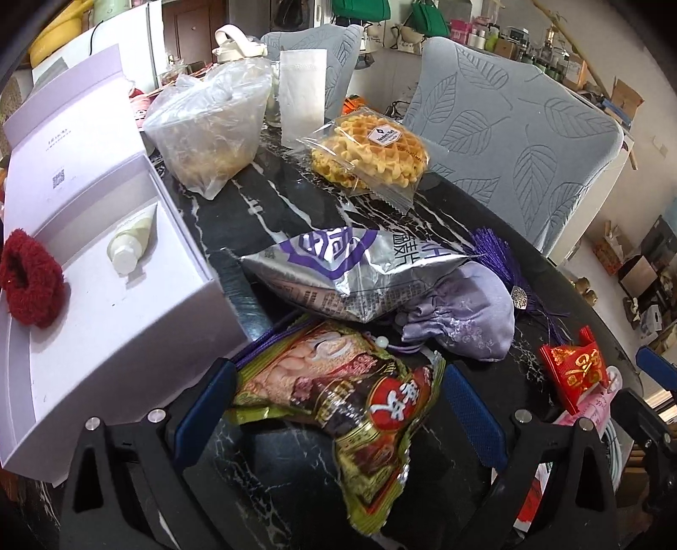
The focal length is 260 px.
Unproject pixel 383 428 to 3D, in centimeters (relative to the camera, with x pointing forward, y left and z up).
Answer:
(7.5, -1.5, -4.6)

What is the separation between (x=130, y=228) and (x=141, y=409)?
0.139 meters

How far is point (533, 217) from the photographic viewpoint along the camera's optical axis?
353 mm

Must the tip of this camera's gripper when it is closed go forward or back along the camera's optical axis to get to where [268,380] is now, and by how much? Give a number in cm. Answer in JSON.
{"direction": "back", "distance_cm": 3.5}

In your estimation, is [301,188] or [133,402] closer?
[133,402]

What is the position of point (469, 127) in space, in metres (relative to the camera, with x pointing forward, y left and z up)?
(0.390, -0.259, 0.310)

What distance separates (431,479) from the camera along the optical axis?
100 millimetres

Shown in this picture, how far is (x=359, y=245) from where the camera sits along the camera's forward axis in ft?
0.421

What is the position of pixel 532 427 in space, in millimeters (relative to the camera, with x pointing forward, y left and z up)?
(56, -63, -45)

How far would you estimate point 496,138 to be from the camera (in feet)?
1.184

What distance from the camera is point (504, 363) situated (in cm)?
13.8

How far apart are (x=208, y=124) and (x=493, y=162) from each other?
0.462m

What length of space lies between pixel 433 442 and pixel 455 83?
591 mm

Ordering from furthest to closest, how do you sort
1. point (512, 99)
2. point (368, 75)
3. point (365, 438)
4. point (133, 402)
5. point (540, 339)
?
point (368, 75) > point (512, 99) > point (540, 339) > point (133, 402) > point (365, 438)

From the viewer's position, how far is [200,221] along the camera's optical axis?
20.6cm

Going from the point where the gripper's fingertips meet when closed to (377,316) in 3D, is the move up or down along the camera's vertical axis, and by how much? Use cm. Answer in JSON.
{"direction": "up", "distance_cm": 2.0}

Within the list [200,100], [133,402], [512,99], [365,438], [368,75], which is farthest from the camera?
[368,75]

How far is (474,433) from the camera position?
0.074 m

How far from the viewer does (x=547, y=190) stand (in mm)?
319

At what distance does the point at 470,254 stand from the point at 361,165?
115mm

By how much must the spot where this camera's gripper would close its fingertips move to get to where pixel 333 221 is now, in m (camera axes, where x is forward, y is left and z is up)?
(0.077, 0.003, 0.088)

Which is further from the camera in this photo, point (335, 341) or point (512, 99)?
point (512, 99)

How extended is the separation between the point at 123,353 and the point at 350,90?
2.265m

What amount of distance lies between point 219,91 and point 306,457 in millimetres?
302

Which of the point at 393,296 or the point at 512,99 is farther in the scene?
the point at 512,99

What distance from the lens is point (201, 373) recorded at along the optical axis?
0.408 feet

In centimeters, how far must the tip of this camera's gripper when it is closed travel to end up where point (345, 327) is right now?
1.5
